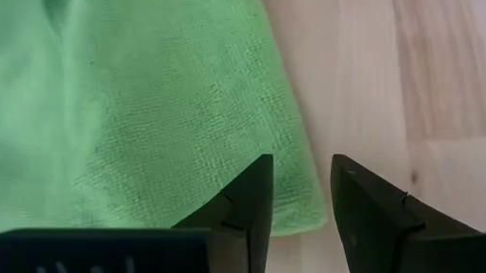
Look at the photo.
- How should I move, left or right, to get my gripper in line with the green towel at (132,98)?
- Left
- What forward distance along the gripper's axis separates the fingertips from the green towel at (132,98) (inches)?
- 1.7 inches
